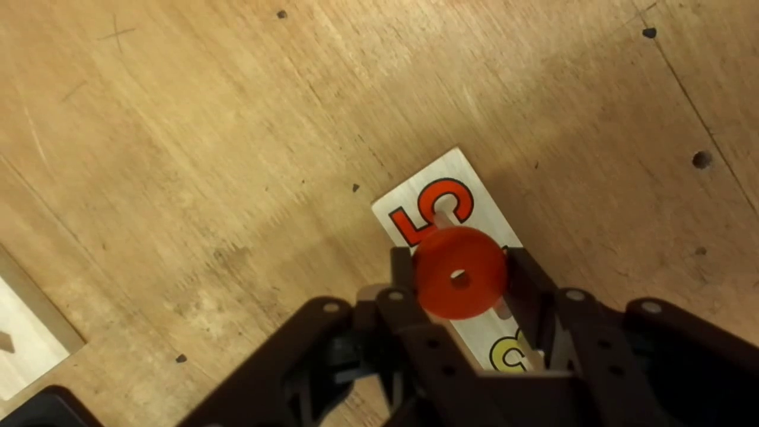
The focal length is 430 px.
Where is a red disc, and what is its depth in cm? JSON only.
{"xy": [459, 260], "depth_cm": 15.9}
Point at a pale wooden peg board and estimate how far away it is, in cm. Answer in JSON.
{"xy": [40, 340], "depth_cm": 23.9}
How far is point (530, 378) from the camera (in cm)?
9.5
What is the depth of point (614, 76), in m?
0.216
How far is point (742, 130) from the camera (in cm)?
22.0
